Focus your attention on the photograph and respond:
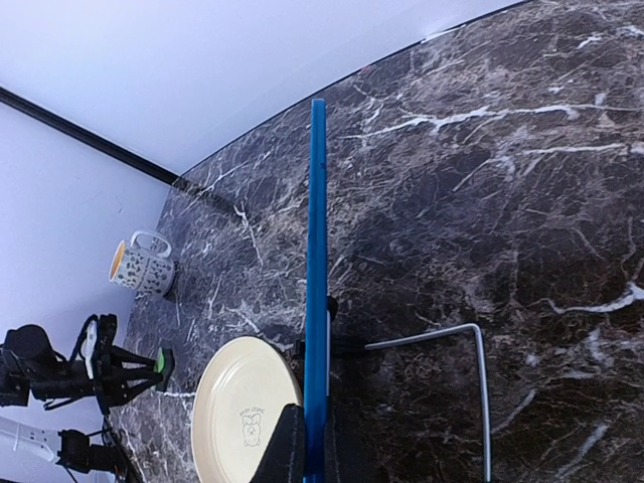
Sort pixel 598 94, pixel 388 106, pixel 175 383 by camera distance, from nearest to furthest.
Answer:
pixel 598 94 → pixel 388 106 → pixel 175 383

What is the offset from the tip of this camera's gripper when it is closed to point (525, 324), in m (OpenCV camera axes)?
(0.138, 0.002, 0.097)

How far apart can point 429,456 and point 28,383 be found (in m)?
0.50

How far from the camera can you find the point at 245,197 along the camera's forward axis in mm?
543

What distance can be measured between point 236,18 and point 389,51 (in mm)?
226

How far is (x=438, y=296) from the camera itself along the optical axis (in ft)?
0.81

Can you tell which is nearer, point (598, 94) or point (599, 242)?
point (599, 242)

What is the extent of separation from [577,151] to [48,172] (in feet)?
3.51

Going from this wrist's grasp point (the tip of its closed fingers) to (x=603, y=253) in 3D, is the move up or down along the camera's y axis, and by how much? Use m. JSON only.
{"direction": "up", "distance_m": 0.045}

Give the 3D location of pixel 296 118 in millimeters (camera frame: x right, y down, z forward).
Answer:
(-26, -195, 518)

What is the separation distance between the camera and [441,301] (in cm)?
24.4

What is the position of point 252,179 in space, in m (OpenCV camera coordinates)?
(-0.099, -0.102, 0.548)

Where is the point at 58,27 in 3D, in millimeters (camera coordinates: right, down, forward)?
(-475, -401, 434)

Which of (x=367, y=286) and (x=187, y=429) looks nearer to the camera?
(x=367, y=286)

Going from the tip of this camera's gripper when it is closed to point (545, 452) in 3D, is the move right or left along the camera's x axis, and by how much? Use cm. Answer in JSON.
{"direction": "right", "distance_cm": 14.0}

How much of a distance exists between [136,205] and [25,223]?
335 millimetres

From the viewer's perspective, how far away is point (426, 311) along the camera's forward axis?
0.823ft

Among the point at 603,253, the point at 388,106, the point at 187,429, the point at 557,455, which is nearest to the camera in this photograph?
the point at 557,455

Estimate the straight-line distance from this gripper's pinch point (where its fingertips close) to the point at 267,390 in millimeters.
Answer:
256

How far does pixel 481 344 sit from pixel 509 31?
30.9 centimetres

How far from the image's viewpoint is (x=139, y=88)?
603mm

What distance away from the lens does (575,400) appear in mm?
148

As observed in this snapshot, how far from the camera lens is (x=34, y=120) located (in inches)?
27.83

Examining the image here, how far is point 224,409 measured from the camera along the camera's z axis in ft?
1.18

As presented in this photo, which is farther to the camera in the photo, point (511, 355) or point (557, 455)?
point (511, 355)

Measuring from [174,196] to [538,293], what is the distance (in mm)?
867

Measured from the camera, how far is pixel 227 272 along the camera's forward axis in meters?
0.49
